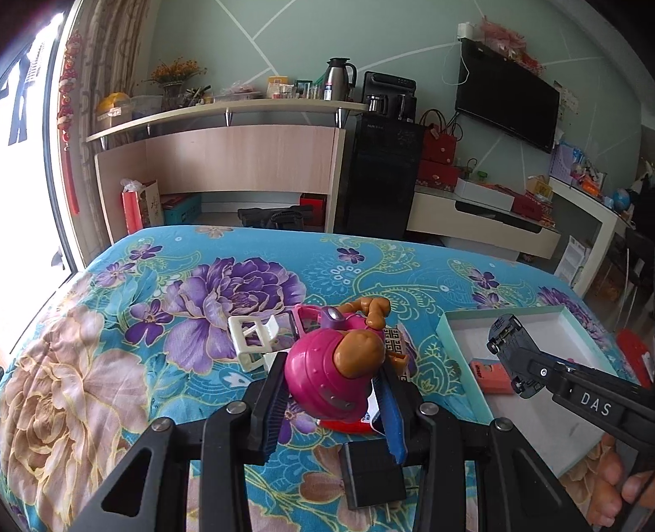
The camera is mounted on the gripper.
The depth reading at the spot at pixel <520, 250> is 145 cm.
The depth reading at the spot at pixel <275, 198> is 163 cm.
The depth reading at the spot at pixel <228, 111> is 112 cm.
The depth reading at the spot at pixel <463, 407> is 20 cm.
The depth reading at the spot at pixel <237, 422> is 6 cm.
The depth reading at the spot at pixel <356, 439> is 17 cm.
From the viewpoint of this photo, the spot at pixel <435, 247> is 48 cm away.
